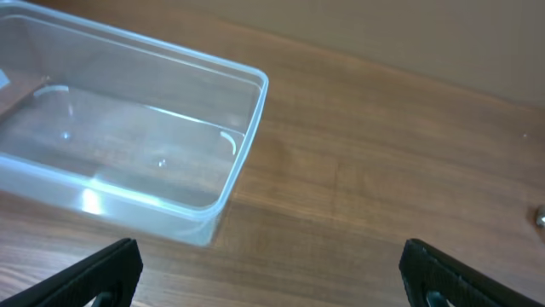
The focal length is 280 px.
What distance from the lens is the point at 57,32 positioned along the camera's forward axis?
318mm

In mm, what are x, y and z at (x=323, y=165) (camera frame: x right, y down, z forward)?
(65, 15, 368)

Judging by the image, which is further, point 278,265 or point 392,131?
point 392,131

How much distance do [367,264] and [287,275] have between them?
90 millimetres

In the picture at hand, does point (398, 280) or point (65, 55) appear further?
point (65, 55)

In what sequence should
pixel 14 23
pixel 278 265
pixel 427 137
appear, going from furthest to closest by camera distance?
pixel 427 137
pixel 14 23
pixel 278 265

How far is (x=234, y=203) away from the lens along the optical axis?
0.310m

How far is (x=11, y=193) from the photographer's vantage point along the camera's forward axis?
271 millimetres

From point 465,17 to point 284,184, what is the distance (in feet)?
1.460

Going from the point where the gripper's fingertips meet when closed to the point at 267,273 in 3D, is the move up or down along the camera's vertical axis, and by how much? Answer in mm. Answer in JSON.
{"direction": "down", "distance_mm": 83}

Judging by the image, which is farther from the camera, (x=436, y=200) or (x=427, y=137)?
(x=427, y=137)

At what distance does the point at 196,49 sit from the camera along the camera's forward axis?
0.476 meters

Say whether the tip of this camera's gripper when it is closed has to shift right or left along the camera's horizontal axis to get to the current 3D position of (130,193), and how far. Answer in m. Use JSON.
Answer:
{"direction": "left", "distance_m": 0.101}

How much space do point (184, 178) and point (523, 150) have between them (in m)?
0.556

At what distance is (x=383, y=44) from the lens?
540 mm

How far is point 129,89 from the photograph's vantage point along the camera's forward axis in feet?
1.208

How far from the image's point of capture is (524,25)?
18.52 inches

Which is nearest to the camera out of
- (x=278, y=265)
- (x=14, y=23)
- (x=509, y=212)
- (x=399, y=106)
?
(x=278, y=265)

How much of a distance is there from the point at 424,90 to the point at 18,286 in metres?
0.629

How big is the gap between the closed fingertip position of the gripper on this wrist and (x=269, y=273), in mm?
194

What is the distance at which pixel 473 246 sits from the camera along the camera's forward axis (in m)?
0.334

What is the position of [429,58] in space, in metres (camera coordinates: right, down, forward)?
(0.308, -0.190, 0.543)

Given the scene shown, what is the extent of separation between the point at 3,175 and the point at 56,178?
86 mm

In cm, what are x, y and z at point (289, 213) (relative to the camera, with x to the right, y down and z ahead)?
(1.7, 6.7, 31.5)

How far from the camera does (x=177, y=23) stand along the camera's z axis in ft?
1.692

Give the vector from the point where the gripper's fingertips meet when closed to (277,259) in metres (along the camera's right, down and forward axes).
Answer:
(0.004, 0.073, 0.185)

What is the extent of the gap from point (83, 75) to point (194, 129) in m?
0.167
